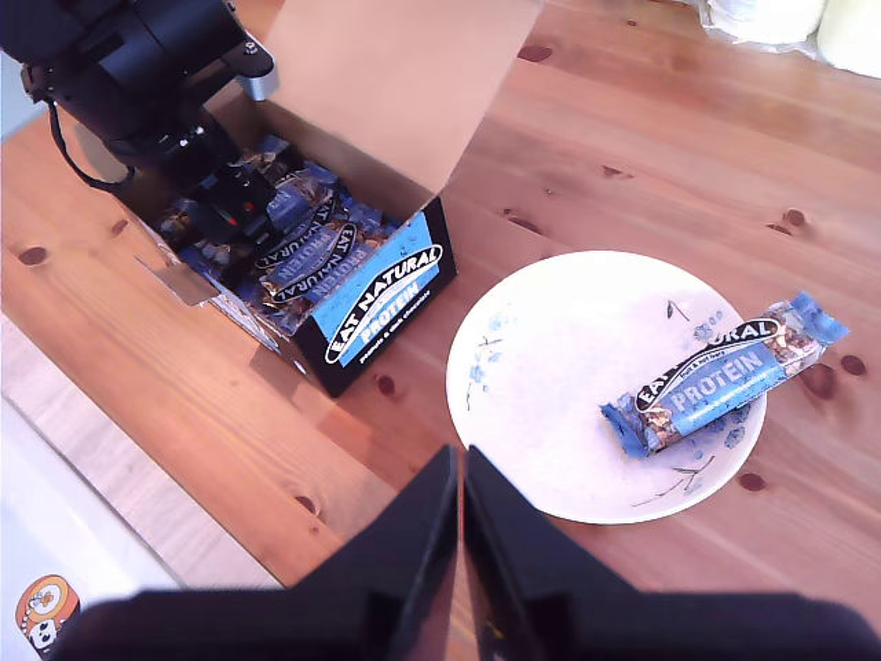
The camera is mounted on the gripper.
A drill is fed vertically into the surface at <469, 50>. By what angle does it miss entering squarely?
about 32 deg

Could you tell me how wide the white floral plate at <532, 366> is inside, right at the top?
about 18 cm

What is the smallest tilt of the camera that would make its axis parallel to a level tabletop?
about 55 deg

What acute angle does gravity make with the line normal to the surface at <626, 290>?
about 46 deg

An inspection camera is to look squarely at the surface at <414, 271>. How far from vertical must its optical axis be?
about 88 deg

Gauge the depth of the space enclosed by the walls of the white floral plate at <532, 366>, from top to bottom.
about 3 cm

